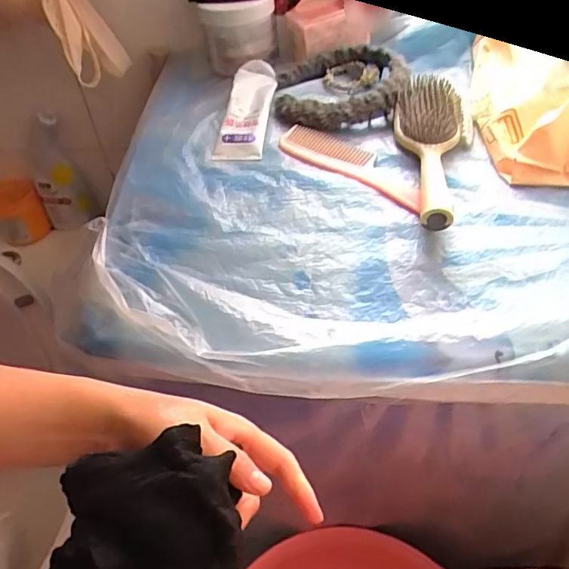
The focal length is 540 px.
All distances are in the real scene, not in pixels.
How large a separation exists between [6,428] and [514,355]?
0.391 metres

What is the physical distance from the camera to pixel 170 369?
0.495 m

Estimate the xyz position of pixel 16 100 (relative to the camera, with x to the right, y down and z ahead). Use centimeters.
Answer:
(-44.6, -30.5, 88.9)

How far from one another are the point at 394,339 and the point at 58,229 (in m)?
0.809

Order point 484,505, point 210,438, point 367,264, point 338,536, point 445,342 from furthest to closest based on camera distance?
point 338,536 > point 484,505 > point 367,264 > point 445,342 > point 210,438

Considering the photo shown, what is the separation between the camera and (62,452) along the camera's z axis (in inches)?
13.68

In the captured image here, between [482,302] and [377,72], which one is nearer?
[482,302]

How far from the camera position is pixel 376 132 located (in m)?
0.608

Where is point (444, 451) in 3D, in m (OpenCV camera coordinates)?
(0.162, 0.170, 0.543)

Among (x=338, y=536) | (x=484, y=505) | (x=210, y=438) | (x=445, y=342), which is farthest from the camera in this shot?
(x=338, y=536)

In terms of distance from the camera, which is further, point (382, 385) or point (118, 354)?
point (118, 354)

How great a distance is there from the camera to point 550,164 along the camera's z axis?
1.747 ft

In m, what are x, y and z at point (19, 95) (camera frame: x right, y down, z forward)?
(-0.434, -0.309, 0.876)

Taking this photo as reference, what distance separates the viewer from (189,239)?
544mm

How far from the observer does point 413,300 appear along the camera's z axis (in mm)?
485

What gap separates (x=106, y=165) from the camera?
0.973 m

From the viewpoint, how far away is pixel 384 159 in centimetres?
57.0

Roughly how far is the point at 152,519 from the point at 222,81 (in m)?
0.588

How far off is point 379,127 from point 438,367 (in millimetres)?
291

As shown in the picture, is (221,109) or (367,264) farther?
(221,109)

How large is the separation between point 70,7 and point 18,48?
138mm

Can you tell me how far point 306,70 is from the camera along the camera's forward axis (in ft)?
2.146

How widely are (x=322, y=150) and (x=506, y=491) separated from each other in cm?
43.0
